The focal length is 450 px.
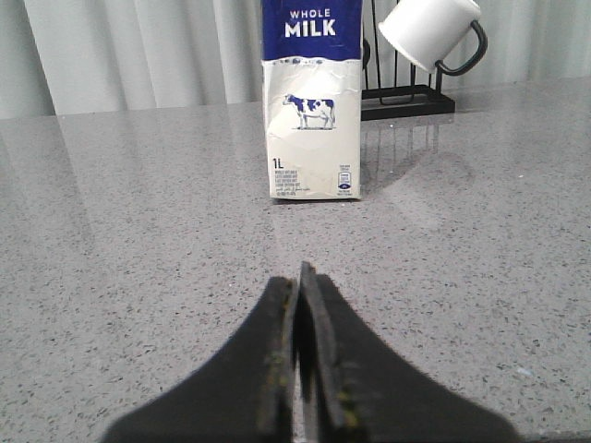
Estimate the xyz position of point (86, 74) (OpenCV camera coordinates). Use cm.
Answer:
(-34.0, -20.5, 73.9)

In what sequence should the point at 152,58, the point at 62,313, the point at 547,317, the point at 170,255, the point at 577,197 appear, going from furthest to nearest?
the point at 152,58 > the point at 577,197 > the point at 170,255 > the point at 62,313 > the point at 547,317

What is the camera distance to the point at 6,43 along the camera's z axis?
71.6 centimetres

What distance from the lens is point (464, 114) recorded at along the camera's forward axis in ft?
1.894

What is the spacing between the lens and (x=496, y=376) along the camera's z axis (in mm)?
194

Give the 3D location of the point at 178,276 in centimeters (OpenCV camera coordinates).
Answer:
(-7.4, 4.7, 28.5)

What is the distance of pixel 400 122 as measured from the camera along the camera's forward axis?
0.574 metres

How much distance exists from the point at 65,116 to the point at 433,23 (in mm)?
598

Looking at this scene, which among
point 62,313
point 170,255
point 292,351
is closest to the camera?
point 292,351

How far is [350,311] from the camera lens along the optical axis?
0.097m

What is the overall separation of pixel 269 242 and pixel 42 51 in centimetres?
61.6

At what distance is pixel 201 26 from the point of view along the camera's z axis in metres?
0.719

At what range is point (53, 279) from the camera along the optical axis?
29.4 cm

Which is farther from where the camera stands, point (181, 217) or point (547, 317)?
point (181, 217)

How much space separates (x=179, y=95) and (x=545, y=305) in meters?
0.651

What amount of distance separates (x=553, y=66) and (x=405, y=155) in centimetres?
46.3

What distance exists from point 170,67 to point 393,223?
540 millimetres

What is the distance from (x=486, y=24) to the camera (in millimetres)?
708

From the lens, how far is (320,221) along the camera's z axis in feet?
1.104

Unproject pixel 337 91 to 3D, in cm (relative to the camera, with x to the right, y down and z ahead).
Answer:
(3.0, -7.9, 32.6)

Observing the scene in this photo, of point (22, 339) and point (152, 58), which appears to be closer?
point (22, 339)

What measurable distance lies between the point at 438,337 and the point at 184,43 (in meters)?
0.643

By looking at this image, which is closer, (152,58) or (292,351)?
(292,351)
